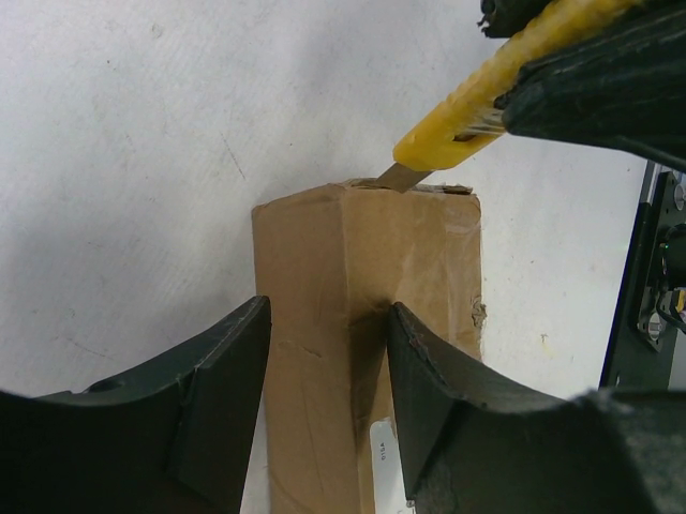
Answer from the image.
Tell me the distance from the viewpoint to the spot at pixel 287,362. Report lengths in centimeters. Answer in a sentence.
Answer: From where the picture was taken, the spot at pixel 287,362 is about 17 cm away.
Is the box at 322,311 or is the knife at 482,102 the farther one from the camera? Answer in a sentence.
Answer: Of the box at 322,311 and the knife at 482,102, the more distant from the viewpoint is the box.
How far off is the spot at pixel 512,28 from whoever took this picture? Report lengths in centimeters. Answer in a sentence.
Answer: Along the camera's viewing axis, the spot at pixel 512,28 is 8 cm out.
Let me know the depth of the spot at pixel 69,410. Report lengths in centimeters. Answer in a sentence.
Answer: Along the camera's viewing axis, the spot at pixel 69,410 is 4 cm out.
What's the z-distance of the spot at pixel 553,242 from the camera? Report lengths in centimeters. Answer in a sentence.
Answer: From the lens, the spot at pixel 553,242 is about 34 cm away.
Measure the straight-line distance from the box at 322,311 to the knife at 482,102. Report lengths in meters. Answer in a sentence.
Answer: distance from the box at 322,311 to the knife at 482,102 is roughly 0.09 m
